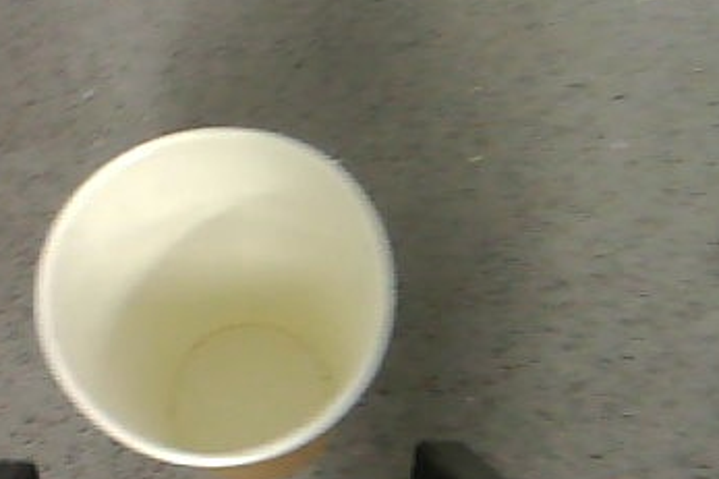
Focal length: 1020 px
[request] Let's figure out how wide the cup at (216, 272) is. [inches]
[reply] 3.6 inches, roughly.
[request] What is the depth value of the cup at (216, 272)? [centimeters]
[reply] Somewhere near 32.5 centimeters.
